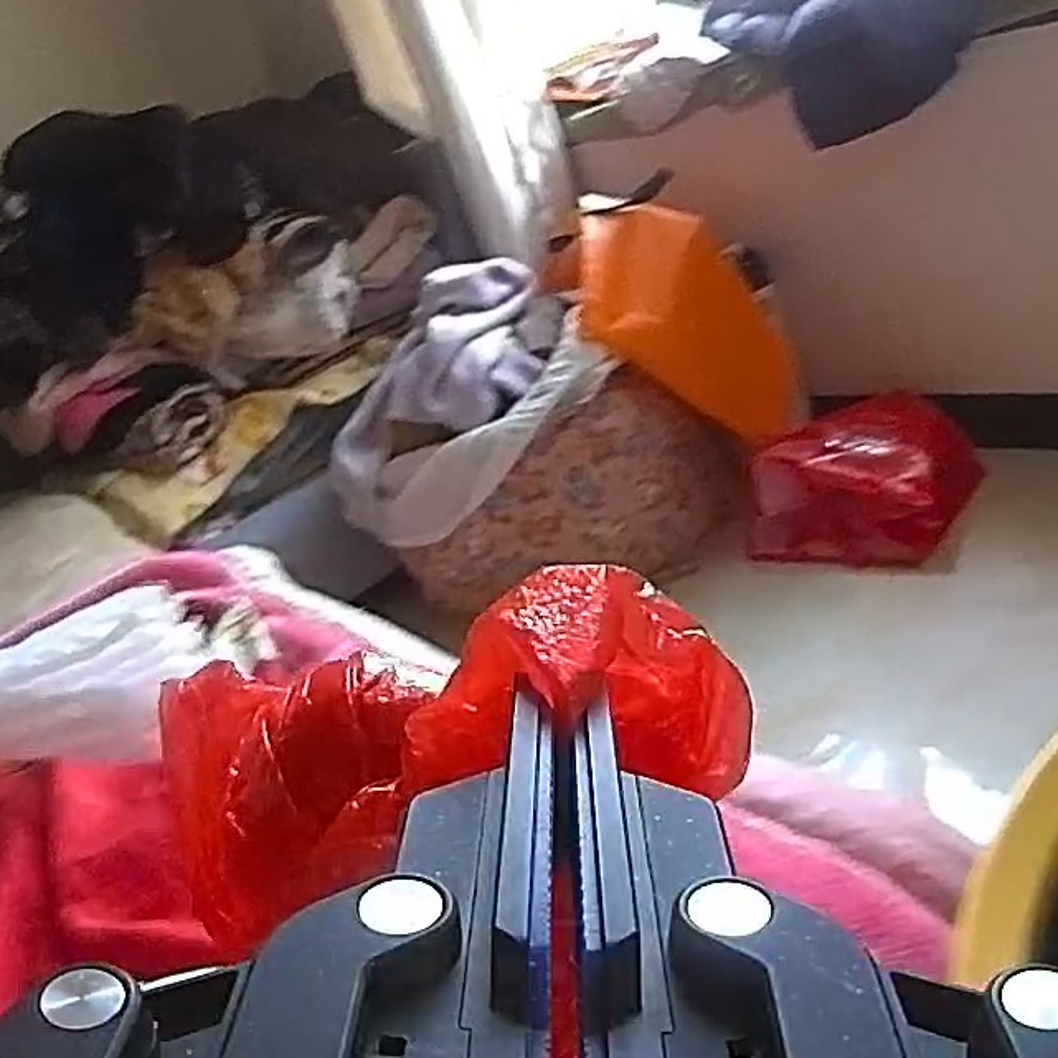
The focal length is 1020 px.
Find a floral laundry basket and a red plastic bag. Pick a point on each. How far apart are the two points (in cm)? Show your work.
Floral laundry basket: pixel (634, 477), depth ~ 154.5 cm
Red plastic bag: pixel (864, 484), depth ~ 142.2 cm
Difference in the image plane ~ 32.6 cm
Depth difference = 154.5 - 142.2 = 12.3 cm
Distance = sqrt(difference in the image plane**2 + depth difference**2) = sqrt(32.6**2 + 12.3**2) = 34.8 cm
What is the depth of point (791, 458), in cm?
151.2
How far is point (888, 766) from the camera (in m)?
1.04
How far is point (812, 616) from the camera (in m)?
1.36
